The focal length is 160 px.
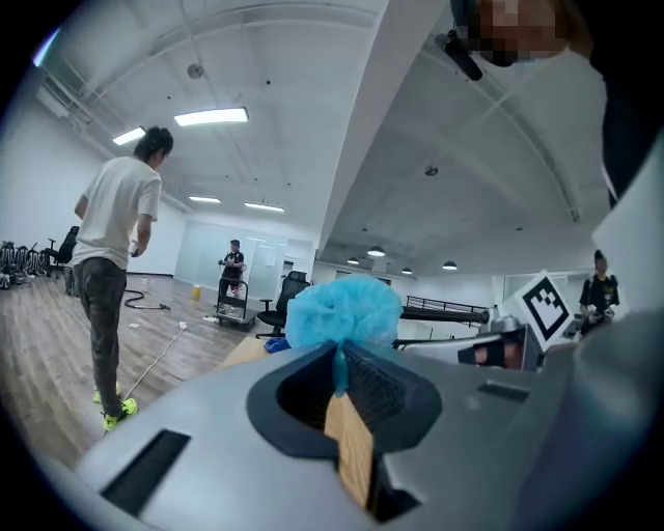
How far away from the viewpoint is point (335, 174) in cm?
147.9

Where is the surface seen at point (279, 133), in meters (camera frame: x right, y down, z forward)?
(-1.119, -2.644, 2.508)

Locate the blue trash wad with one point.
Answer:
(342,310)

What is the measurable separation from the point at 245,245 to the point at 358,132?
5421 mm

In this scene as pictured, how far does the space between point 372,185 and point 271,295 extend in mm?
4662

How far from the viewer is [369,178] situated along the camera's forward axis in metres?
3.363

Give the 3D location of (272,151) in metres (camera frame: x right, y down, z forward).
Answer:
(-1.466, -2.628, 3.048)

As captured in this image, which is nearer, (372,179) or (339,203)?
(339,203)

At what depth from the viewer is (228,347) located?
166.7cm

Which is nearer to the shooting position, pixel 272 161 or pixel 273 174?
pixel 272 161

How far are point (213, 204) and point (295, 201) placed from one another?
10.949 ft

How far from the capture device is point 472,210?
3.385m

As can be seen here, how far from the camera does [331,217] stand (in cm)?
261.3

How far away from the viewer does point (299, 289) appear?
2457 millimetres

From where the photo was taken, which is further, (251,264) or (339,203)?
(251,264)

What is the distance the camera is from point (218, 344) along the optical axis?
165.5 centimetres

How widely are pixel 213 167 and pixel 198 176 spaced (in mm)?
980

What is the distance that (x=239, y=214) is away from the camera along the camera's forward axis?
520.8 cm
